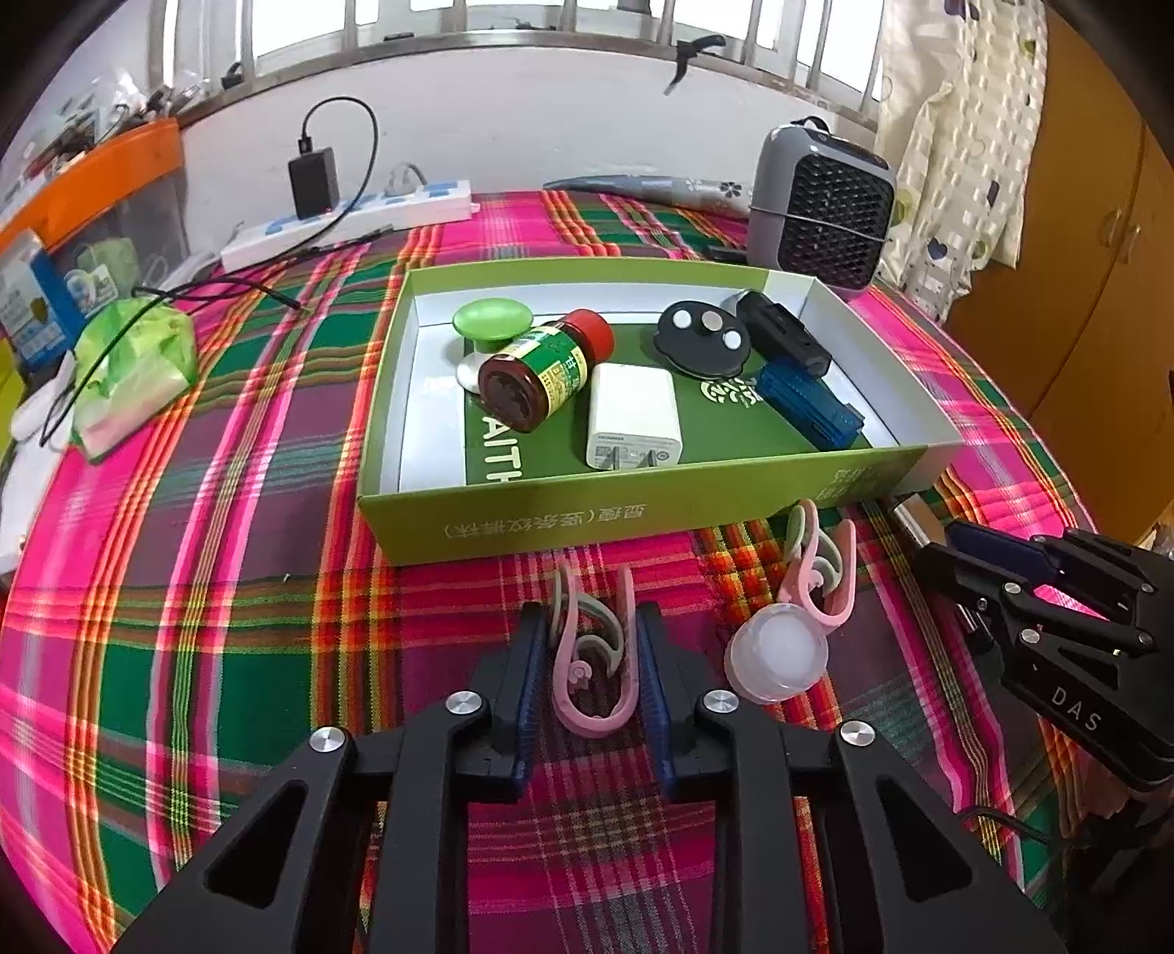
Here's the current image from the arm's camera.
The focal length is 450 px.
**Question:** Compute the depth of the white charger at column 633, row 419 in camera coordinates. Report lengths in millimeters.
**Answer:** 153

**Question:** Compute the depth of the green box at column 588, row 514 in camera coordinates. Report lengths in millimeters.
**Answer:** 130

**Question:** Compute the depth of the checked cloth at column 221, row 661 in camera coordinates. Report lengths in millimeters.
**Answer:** 105

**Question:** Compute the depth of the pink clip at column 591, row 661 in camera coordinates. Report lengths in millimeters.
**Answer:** 124

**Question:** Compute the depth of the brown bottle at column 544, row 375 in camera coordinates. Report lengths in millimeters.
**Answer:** 153

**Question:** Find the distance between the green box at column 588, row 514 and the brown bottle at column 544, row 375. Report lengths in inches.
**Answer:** 2.2

